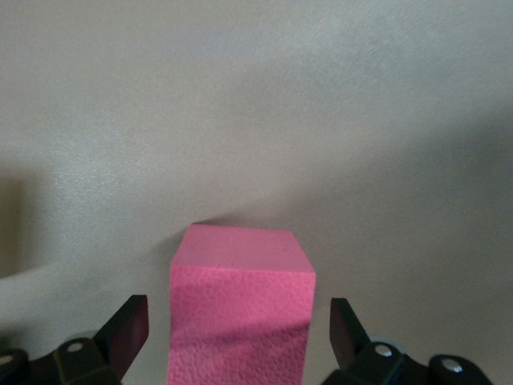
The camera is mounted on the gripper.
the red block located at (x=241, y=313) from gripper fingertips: 3.8 centimeters
